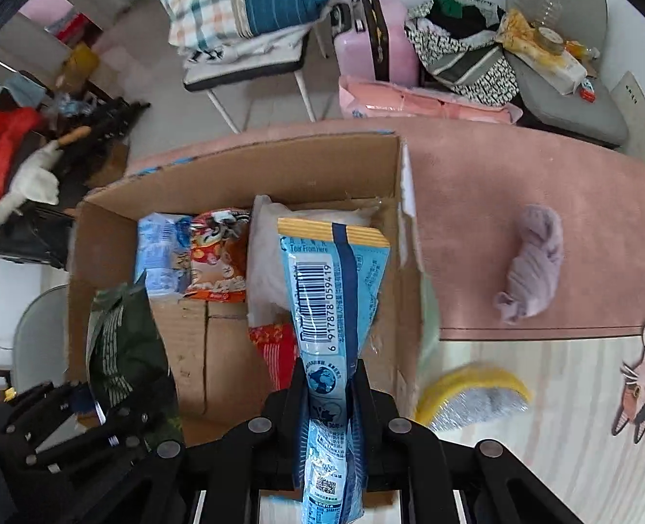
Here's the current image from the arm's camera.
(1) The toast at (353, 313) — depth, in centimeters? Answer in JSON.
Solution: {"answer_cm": null}
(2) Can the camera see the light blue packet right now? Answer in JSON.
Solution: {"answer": true}
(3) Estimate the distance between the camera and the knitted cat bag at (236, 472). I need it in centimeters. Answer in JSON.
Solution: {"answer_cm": null}
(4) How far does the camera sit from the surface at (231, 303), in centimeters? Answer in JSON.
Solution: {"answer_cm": 30.5}
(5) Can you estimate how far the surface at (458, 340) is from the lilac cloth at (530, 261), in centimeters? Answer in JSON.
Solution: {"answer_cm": 10.3}
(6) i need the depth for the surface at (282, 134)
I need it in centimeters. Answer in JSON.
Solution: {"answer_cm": 33.0}
